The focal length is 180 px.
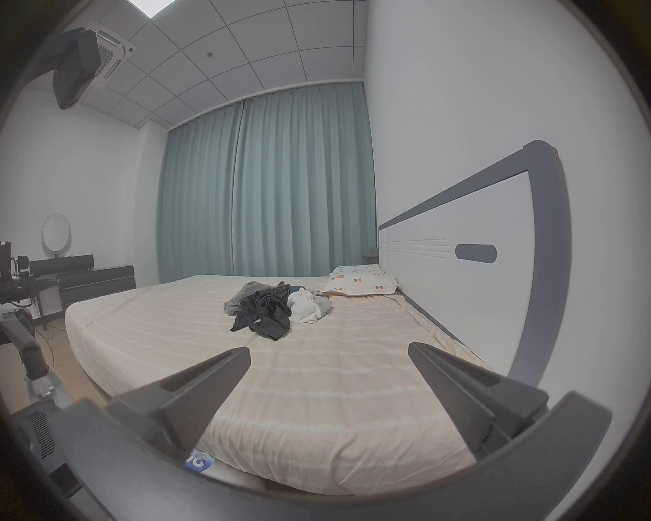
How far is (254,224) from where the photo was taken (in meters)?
1.95

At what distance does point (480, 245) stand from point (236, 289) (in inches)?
51.76

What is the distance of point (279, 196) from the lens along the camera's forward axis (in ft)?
6.23

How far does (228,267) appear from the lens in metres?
2.03

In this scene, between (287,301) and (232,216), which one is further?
(232,216)

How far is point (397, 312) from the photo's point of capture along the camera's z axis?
694mm

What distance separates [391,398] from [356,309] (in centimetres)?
49.9

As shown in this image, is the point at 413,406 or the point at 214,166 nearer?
the point at 413,406

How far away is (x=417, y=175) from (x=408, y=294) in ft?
1.82

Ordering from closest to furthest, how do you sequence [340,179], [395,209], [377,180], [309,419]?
[309,419] < [395,209] < [377,180] < [340,179]

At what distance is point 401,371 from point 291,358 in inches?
10.85

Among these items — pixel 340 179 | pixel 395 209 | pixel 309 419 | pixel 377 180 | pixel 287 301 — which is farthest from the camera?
pixel 340 179

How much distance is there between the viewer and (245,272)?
201.5cm

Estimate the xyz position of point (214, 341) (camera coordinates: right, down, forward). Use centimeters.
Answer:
(-35.7, 26.0, 48.1)

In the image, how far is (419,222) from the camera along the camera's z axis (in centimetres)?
67.1

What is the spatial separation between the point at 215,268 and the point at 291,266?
1.05 metres

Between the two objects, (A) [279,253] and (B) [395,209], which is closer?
(B) [395,209]

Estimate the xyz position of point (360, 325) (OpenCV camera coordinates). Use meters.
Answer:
(0.130, 0.234, 0.610)

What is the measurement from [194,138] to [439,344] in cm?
352.9

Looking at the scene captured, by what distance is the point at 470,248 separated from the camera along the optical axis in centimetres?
35.5

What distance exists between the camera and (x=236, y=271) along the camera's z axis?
6.644 ft

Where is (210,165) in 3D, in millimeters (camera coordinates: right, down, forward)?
(-1571, -1317, 1957)

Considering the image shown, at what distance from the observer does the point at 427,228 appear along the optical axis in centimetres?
60.5
